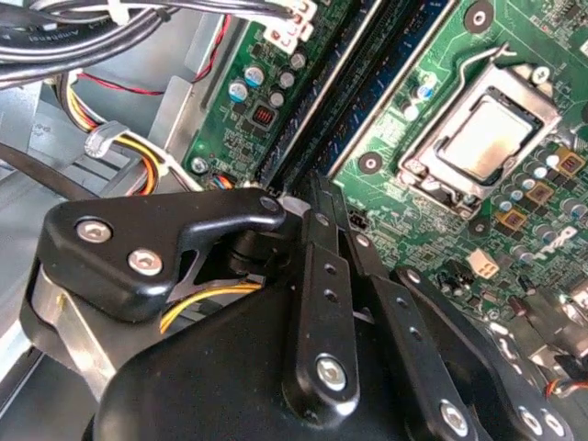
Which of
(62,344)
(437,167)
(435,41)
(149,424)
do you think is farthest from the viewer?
(437,167)

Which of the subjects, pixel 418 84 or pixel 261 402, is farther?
pixel 418 84

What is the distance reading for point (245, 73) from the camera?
152 mm

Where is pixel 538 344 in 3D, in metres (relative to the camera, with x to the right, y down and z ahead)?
(0.146, 0.076, 0.214)

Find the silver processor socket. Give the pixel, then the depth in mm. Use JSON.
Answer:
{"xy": [487, 138], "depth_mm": 169}

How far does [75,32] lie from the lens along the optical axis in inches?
4.04

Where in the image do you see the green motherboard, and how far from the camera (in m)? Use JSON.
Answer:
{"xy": [432, 221], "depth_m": 0.200}

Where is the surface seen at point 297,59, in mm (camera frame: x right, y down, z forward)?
(2, -63, 146)

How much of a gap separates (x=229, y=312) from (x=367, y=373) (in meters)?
0.032

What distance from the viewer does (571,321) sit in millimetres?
200

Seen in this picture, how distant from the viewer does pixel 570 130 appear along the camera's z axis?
172mm

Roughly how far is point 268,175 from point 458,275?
0.128 metres

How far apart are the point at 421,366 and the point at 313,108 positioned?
10.3 centimetres

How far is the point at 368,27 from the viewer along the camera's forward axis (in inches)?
5.63

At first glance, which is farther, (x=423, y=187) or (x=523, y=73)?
(x=423, y=187)

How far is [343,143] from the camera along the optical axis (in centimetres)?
16.1

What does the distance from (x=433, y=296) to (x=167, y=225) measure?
8.3 cm

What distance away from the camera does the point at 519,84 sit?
0.516 ft

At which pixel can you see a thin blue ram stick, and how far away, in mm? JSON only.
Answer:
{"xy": [385, 78], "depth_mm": 148}

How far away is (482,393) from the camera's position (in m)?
0.090
